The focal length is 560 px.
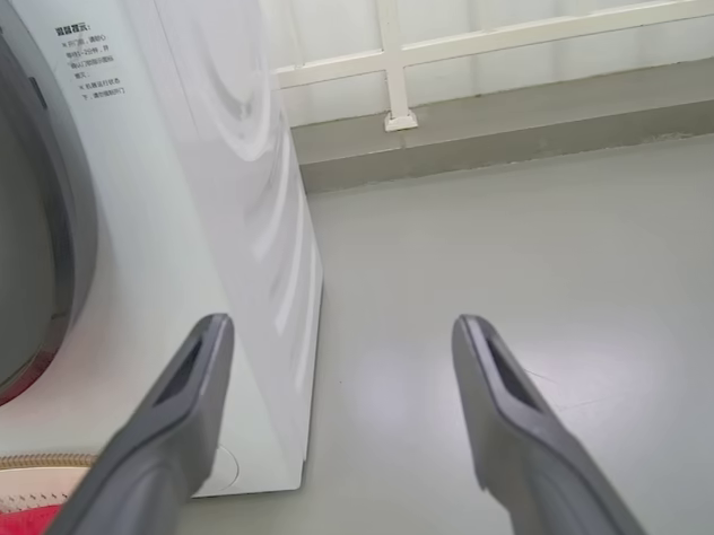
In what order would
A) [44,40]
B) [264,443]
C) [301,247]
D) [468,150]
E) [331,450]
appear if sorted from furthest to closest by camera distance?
[468,150] → [301,247] → [331,450] → [264,443] → [44,40]

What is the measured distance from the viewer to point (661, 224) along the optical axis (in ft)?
3.43

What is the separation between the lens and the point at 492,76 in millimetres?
1501

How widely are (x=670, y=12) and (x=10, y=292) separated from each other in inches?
57.64

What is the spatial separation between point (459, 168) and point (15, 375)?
1.12 meters

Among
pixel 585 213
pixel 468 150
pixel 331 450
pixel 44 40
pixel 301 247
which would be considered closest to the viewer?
pixel 44 40

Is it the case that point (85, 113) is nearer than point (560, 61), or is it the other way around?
point (85, 113)

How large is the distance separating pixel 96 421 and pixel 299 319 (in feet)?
0.97

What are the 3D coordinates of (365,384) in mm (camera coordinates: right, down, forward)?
(10, 171, 812)

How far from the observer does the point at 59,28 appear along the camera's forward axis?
1.193 ft

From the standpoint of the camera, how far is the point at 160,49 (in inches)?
15.97

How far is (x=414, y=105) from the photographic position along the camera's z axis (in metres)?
1.54

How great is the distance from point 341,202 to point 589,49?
0.75 m

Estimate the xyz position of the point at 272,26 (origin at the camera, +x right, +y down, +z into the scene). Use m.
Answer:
(-0.210, -0.589, 1.375)

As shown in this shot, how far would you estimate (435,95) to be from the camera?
1525mm

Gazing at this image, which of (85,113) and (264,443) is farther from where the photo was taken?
(264,443)

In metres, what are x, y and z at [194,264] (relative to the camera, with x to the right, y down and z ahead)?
(-0.137, -0.002, 0.461)

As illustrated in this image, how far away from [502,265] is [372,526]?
547mm

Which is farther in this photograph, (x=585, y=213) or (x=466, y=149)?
(x=466, y=149)

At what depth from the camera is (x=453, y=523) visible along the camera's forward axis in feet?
2.00

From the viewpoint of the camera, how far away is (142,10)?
382 millimetres

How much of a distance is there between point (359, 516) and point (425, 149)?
928 mm

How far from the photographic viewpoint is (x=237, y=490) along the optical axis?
641 mm
